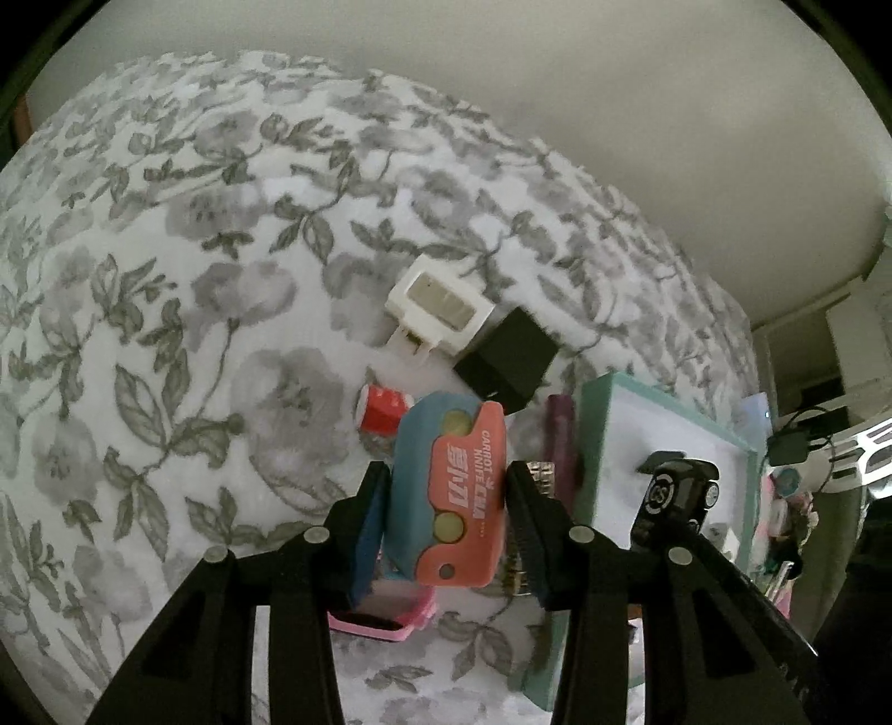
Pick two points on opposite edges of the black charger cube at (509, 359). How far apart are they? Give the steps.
Actual size ≈ 4.3 cm
Edges: (479, 337), (541, 382)
Size in pixels = √((541 - 479)² + (382 - 337)²) = 77 px
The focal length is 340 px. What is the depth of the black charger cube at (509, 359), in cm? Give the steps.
Distance from the camera = focal length · actual size / size in pixels = 340 · 4.3 / 77 = 19.0 cm
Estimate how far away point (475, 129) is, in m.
0.284
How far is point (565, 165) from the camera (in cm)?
31.9
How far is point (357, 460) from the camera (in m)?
0.170
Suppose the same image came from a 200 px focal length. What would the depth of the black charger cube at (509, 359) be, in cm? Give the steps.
Distance from the camera = focal length · actual size / size in pixels = 200 · 4.3 / 77 = 11.2 cm
